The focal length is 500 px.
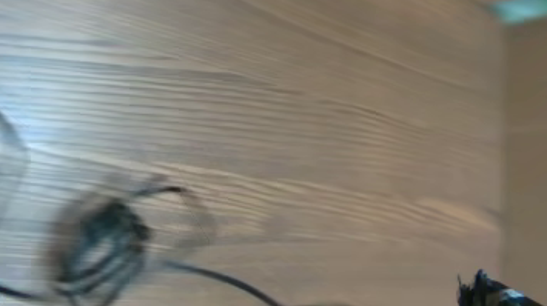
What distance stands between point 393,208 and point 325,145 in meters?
0.165

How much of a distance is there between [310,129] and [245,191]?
0.134m

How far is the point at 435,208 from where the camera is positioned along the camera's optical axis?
845 mm

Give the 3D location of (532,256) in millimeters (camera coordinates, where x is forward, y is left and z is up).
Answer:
(920, -448, -178)

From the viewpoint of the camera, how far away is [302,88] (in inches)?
26.70

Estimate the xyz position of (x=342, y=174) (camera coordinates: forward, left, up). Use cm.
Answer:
(71.9, -9.6, -2.9)

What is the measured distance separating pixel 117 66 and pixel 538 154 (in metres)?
0.762

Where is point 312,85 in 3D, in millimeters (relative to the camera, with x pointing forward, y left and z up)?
(690, -51, 93)

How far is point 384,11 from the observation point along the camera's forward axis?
2.591 feet

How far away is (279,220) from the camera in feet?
2.123

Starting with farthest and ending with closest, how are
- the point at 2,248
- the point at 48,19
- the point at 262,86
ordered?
the point at 262,86, the point at 48,19, the point at 2,248

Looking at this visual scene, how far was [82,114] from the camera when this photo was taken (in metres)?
0.494

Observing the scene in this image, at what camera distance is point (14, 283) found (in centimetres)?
45.2

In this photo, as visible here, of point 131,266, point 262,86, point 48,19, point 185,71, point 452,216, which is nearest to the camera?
point 48,19

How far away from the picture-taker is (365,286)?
73.8 centimetres

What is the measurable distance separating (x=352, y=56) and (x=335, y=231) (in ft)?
0.834

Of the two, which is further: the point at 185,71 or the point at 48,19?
the point at 185,71

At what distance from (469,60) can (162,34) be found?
1.992 feet

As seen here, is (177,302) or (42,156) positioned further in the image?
(177,302)

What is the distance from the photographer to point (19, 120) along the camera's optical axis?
17.99 inches

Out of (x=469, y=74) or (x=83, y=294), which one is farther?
(x=469, y=74)

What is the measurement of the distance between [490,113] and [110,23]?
73.0 cm

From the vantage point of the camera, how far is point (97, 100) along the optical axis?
505 millimetres
